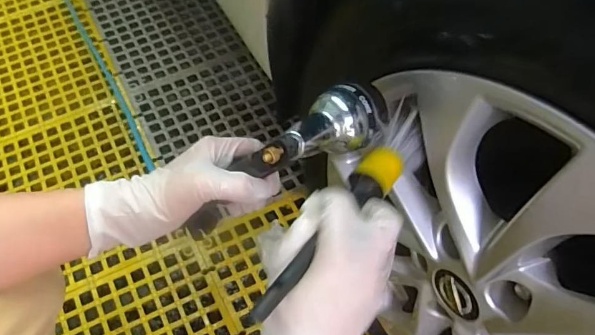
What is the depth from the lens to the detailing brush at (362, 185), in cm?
31.6
